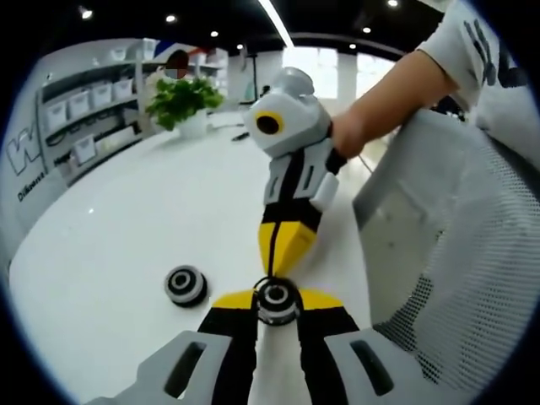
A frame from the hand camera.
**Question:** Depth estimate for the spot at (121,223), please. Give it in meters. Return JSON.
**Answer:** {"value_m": 0.240}

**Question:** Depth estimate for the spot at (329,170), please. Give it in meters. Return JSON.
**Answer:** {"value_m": 0.151}

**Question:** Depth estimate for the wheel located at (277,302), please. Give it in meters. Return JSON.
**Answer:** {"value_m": 0.118}

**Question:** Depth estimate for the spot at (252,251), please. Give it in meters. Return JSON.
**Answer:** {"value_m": 0.201}

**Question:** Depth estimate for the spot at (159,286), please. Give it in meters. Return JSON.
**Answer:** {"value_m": 0.154}

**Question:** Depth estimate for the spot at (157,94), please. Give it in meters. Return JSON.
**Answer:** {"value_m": 0.561}

